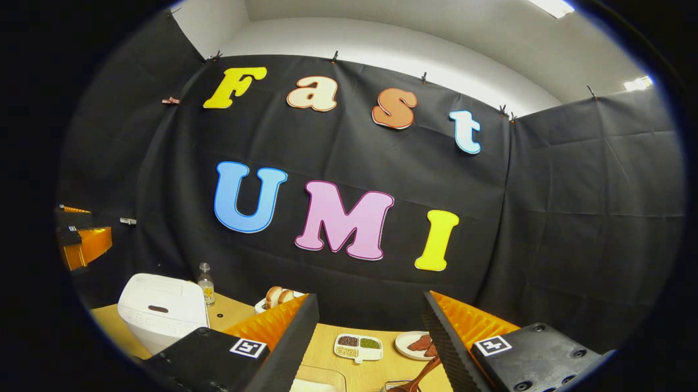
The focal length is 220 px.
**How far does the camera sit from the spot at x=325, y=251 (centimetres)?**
81.8 centimetres.

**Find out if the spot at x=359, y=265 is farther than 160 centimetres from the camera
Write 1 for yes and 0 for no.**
0

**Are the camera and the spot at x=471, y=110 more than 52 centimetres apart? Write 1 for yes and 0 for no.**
1

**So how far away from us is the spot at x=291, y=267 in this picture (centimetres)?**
79.7 centimetres.

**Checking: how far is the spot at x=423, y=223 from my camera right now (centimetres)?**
86.9 centimetres.

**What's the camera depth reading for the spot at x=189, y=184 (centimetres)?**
76.6 centimetres.

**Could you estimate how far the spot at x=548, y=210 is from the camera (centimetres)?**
65.8 centimetres.

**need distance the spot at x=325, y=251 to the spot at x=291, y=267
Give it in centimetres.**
16.4 centimetres.

